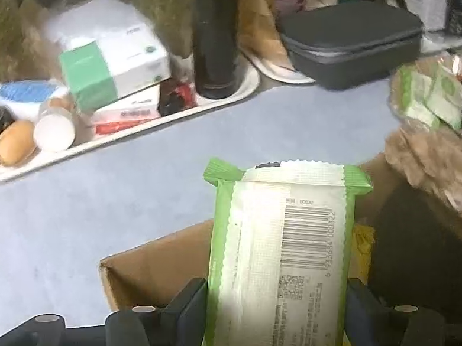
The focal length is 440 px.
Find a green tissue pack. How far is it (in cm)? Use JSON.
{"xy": [283, 278], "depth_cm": 13.9}
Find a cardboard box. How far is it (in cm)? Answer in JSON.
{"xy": [150, 267], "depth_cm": 25.2}
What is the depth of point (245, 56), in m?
0.669
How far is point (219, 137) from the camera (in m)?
0.548
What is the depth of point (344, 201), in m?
0.147
